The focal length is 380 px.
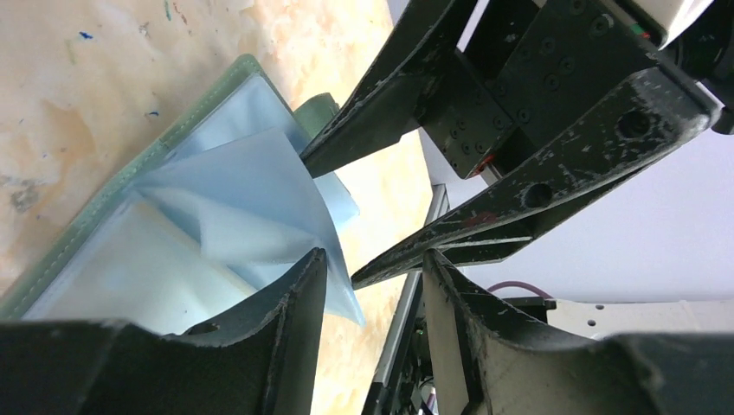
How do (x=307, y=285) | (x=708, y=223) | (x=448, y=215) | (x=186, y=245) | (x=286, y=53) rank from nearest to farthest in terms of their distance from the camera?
(x=307, y=285), (x=448, y=215), (x=186, y=245), (x=286, y=53), (x=708, y=223)

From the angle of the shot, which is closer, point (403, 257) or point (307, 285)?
point (307, 285)

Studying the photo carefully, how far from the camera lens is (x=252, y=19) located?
0.223 metres

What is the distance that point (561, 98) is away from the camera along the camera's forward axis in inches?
5.16

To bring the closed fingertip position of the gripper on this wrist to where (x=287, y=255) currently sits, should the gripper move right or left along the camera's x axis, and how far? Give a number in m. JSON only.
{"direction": "left", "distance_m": 0.034}

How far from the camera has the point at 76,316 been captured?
125 millimetres

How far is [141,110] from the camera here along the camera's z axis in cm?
15.3

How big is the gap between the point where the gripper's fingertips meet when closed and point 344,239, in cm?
16.1

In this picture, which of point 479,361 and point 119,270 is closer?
point 479,361

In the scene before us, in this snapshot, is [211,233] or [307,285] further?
[211,233]

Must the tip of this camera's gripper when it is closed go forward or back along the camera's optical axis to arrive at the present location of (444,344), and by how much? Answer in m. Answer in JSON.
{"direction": "back", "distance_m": 0.054}

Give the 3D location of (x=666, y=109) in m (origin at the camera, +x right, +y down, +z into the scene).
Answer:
(0.077, -0.026, 0.098)

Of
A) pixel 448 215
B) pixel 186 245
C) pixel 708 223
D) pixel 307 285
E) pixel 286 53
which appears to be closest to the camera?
pixel 307 285

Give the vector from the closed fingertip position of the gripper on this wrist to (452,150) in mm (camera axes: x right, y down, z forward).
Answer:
(40, -48, 39)

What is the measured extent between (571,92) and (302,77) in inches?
7.62

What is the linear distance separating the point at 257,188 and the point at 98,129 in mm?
63

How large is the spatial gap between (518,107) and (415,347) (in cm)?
31.6

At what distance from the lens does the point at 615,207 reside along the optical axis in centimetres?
59.8

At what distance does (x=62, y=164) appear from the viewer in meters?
0.125

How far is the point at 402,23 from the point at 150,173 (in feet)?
0.383

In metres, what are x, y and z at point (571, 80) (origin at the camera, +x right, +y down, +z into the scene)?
(0.067, -0.043, 0.126)

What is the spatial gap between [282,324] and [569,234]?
67.6 cm

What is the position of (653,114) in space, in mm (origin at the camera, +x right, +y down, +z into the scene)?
(74, -25, 98)

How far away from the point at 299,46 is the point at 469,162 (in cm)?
16.3

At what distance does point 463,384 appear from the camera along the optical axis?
76mm

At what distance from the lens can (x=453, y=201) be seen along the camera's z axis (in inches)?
26.99

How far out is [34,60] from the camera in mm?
120
